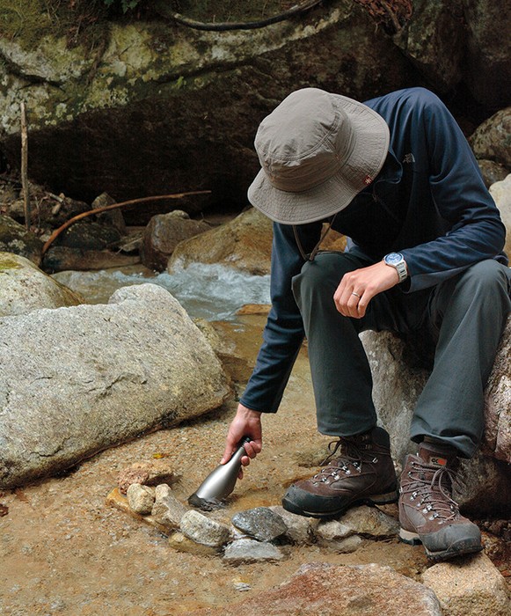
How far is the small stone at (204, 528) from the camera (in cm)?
233.8
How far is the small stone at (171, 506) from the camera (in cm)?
246.5
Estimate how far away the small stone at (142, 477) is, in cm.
271.9
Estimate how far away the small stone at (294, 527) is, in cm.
242.2
